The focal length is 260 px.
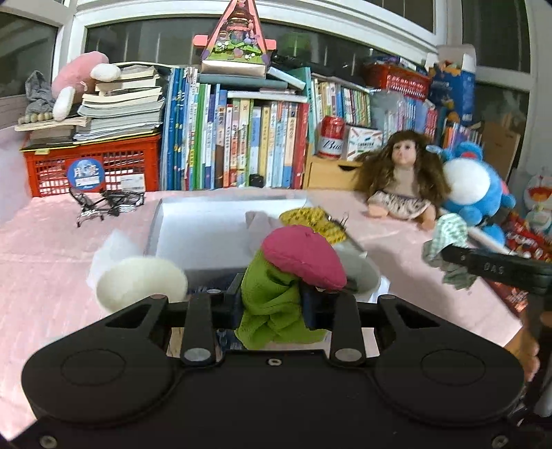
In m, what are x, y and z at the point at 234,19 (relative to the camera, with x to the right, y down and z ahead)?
(-0.107, -0.522, 0.525)

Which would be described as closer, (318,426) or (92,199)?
(318,426)

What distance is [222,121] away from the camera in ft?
1.87

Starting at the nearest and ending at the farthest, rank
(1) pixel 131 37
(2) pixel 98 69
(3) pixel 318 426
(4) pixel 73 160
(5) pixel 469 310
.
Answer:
1. (3) pixel 318 426
2. (5) pixel 469 310
3. (2) pixel 98 69
4. (4) pixel 73 160
5. (1) pixel 131 37

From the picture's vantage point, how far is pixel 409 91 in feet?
2.21

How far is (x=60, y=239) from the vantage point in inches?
12.92

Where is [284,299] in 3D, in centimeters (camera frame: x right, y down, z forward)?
(0.5, 3.9, 11.8)

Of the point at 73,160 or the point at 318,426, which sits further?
the point at 73,160

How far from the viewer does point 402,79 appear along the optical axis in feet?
2.15

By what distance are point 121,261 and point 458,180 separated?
655 mm

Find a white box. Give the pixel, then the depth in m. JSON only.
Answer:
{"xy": [207, 221], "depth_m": 0.447}

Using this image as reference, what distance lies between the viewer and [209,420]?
0.04 metres

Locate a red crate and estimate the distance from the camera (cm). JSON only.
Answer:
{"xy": [93, 169], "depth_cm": 47.6}

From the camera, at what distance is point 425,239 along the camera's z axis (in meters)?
0.47

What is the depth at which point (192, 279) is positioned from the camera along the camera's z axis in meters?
0.28

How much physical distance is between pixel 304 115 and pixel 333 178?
189mm

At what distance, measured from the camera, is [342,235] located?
0.39 m

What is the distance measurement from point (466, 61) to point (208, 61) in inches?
32.06

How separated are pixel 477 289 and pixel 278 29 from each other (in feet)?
2.85
